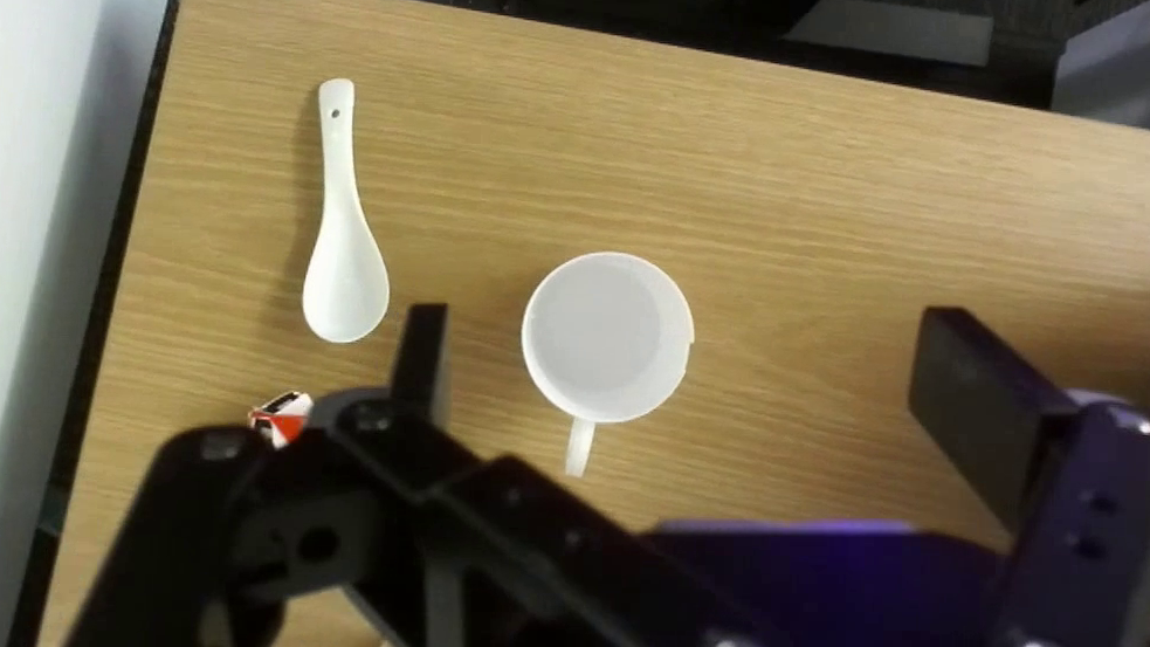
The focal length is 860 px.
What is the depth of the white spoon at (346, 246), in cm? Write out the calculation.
Real span ≈ 13.5 cm
Endpoints: (346, 80), (346, 343)
Span in the image = 343 - 80 = 263 px
Distance = focal length × real span / span in the image = 860 × 13.5 / 263 = 44.1 cm
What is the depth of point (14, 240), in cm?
47.2
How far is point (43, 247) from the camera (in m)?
0.500
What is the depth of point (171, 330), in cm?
44.3
